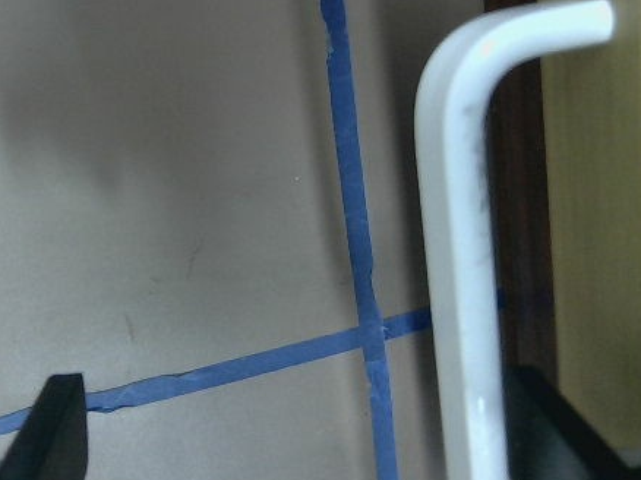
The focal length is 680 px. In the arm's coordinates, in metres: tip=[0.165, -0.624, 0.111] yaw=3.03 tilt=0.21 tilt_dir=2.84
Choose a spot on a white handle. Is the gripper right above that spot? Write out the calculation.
White handle: pixel (458, 227)
Going straight down, the gripper lands at: (209, 243)
Offset right in the picture ≈ 0.042 m
Offset up in the picture ≈ 0.036 m
Picture right, in the arm's axes = (cos(yaw), sin(yaw)) = (cos(3.03), sin(3.03)) = (-0.994, 0.111)
Picture up, in the arm's axes = (-sin(yaw), cos(yaw)) = (-0.111, -0.994)
Move = offset right × picture right + offset up × picture up = 0.042 × (-0.994, 0.111) + 0.036 × (-0.111, -0.994) = (-0.046, -0.031) m
Target = tip + move = (0.165, -0.624) + (-0.046, -0.031) = (0.119, -0.655) m
Length of the move = √((-0.046)² + (-0.031)²) = 0.055 m
Lined up (within 0.02 m)? 0.055 ≥ 0.02, so no
